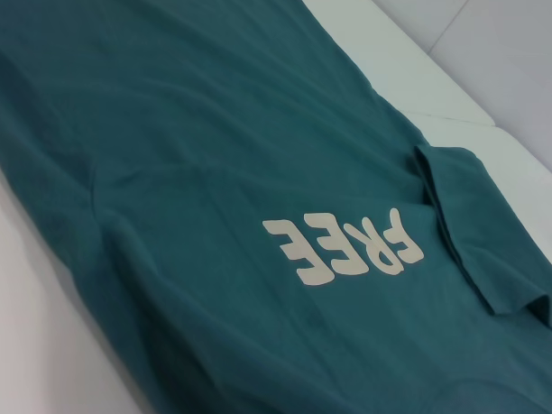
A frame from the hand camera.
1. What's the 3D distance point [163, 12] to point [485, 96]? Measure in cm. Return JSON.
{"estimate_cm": 60.5}
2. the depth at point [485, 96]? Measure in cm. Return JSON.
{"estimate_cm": 91.1}
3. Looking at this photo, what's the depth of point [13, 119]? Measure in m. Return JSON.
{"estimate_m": 0.296}
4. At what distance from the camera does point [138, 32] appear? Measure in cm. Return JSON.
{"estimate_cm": 44.5}
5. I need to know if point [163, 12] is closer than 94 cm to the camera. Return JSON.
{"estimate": true}
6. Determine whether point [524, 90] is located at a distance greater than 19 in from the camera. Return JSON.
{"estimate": true}
